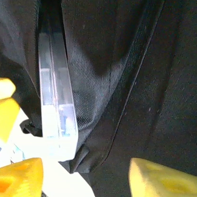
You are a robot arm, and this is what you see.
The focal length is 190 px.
Query: the move, not forward, that aims the claw at the backpack at (181, 81)? A rough figure will do.
Result: 5 centimeters to the right; 4 centimeters up.
Query: How far does the hand have to reach forward to get level with the backpack at (181, 81)? A rough figure will do.
Result: 2 centimeters.
